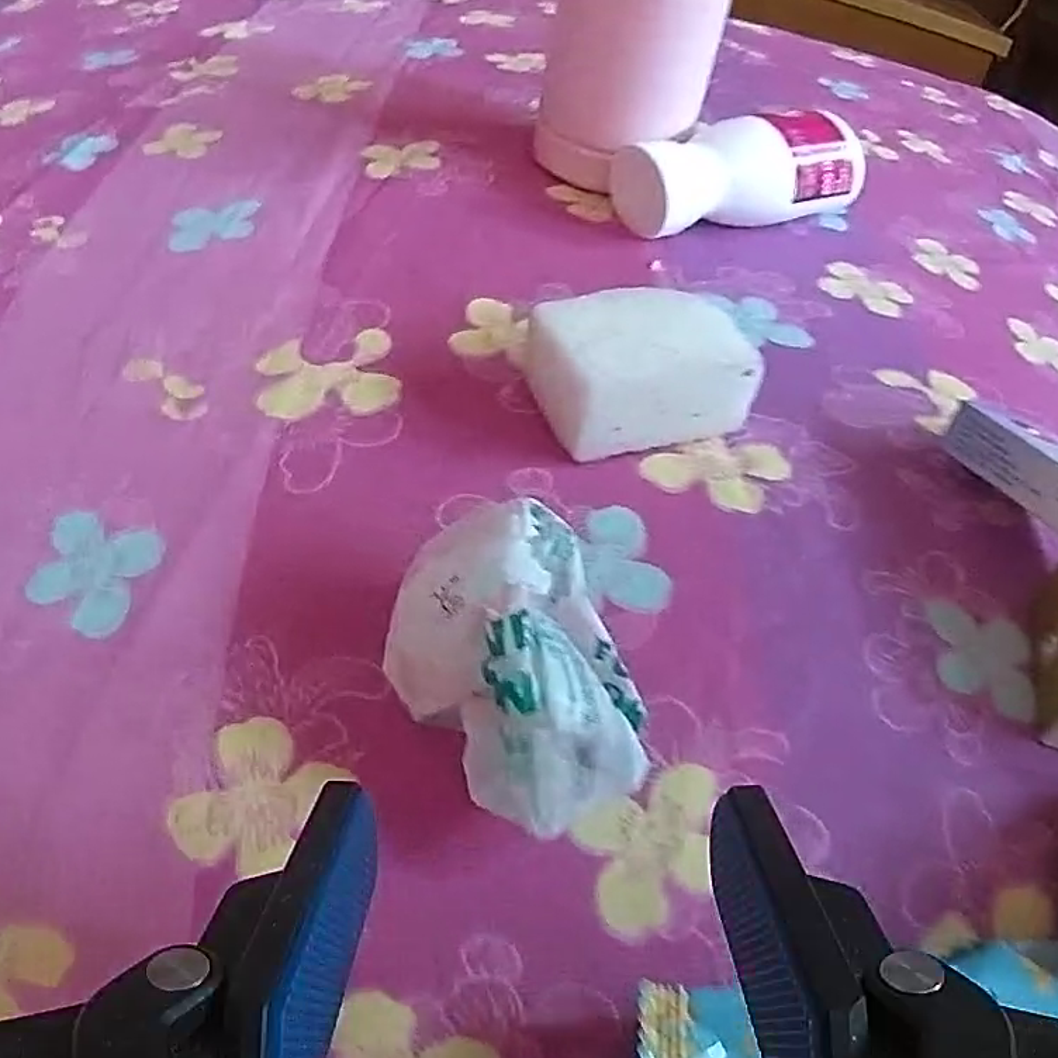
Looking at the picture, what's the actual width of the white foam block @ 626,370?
roughly 6.5 centimetres
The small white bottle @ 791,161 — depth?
roughly 30.7 centimetres
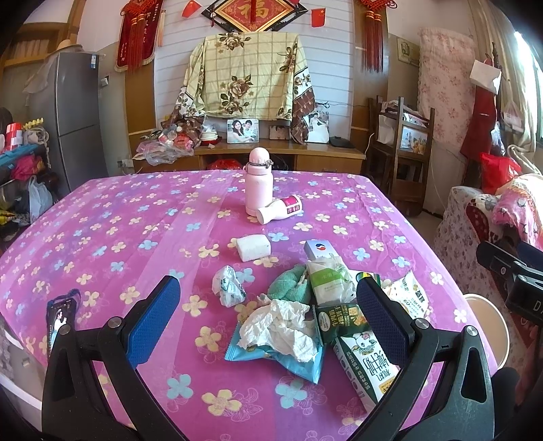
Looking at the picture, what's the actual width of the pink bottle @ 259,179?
roughly 6.6 centimetres
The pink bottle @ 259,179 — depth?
roughly 47.6 centimetres
